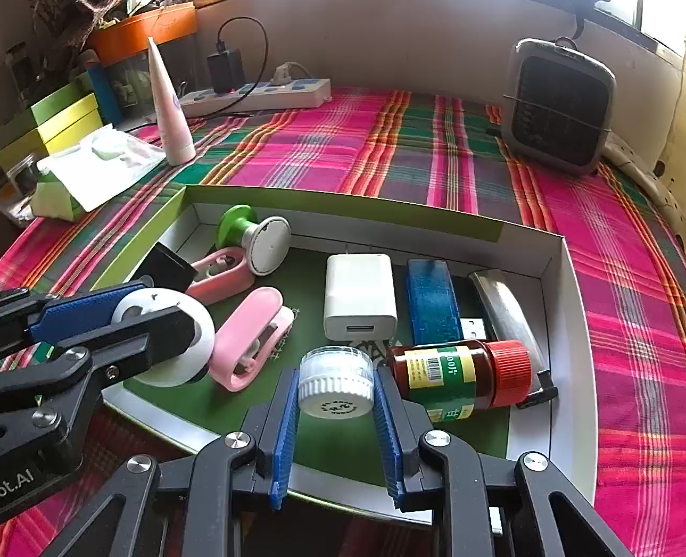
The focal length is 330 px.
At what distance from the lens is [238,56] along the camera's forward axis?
39.3 centimetres

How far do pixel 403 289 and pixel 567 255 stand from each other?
0.302 feet

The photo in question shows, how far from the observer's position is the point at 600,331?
0.492ft

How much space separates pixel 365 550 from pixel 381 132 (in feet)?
1.142

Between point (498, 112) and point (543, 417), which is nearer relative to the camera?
point (543, 417)

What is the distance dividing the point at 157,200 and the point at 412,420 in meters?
0.274

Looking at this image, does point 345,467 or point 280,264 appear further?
point 280,264

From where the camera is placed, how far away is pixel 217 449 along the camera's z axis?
7.0cm

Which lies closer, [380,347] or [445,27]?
[380,347]

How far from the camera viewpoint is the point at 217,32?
48.8 centimetres

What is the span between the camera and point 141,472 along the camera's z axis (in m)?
0.057

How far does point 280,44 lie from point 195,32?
210mm

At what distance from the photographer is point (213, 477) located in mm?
60

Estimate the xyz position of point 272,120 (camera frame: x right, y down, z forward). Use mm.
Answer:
(-85, -196, 365)

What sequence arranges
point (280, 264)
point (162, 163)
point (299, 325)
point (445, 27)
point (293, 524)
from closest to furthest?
point (293, 524) → point (299, 325) → point (280, 264) → point (162, 163) → point (445, 27)

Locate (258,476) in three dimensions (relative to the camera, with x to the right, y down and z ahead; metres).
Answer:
(-0.020, 0.048, 0.067)

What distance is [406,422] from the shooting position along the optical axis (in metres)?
0.084

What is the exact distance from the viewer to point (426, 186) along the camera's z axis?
0.248 meters

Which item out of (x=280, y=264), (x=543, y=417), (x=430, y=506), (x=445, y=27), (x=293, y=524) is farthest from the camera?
(x=445, y=27)

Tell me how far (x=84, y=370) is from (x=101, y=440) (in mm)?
92

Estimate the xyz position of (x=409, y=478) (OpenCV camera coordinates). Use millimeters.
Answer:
(16, 48, 67)

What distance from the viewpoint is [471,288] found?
0.174 metres
